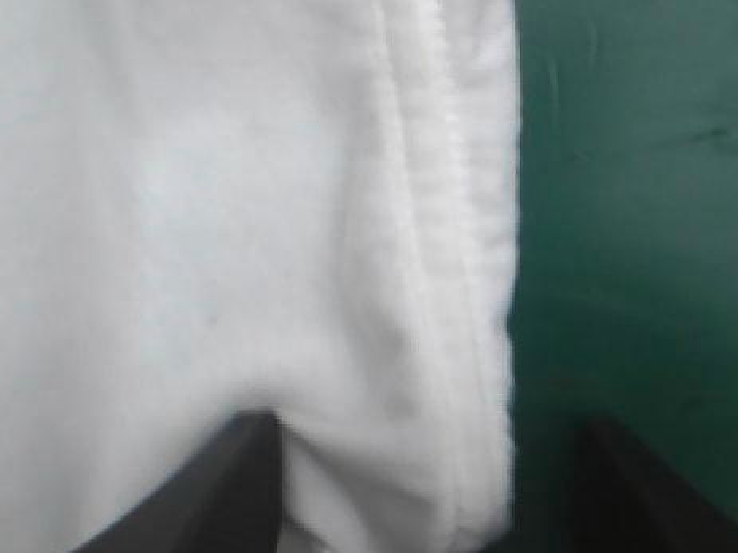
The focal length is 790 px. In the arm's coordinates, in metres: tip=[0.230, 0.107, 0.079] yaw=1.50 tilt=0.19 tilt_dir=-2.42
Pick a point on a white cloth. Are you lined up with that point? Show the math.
White cloth: pixel (214, 145)
Where the gripper would land: (427, 471)
Gap right in the picture ≈ -0.033 m
Gap up in the picture ≈ 0.049 m
Picture right, in the arm's axes = (cos(yaw), sin(yaw)) = (cos(1.50), sin(1.50)) = (0.071, 0.997)
Picture up, in the arm's axes = (-sin(yaw), cos(yaw)) = (-0.997, 0.071)
Move = gap right × picture right + gap up × picture up = -0.033 × (0.071, 0.997) + 0.049 × (-0.997, 0.071) = (-0.051, -0.029) m
Target = tip + move = (0.230, 0.107) + (-0.051, -0.029) = (0.179, 0.078) m
Distance to move = √((-0.051)² + (-0.029)²) = 0.059 m
Lined up (within 0.02 m)? 0.059 ≥ 0.02, so no
